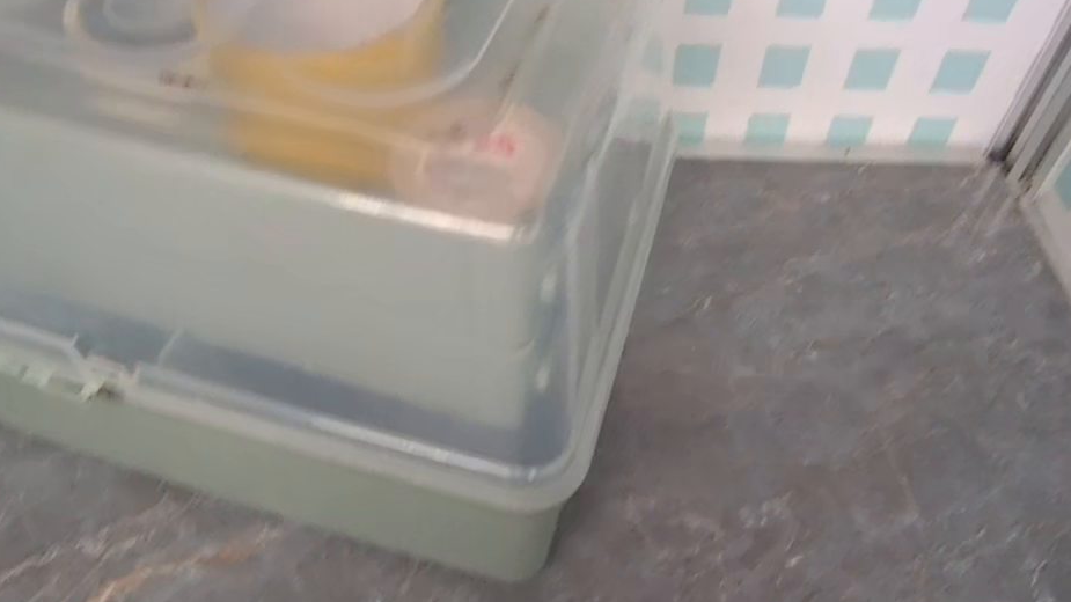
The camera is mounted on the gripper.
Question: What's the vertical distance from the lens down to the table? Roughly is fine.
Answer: 35cm

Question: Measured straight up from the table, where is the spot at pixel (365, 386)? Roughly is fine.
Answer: 12cm

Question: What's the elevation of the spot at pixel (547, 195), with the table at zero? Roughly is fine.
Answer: 20cm

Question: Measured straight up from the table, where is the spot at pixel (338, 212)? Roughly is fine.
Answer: 19cm

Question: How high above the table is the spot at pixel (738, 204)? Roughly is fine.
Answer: 0cm

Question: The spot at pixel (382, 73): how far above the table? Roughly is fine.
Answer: 21cm

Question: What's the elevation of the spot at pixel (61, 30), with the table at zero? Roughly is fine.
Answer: 20cm

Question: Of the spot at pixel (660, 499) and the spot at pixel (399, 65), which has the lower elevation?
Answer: The spot at pixel (660, 499)

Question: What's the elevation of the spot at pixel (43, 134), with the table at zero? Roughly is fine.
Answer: 19cm

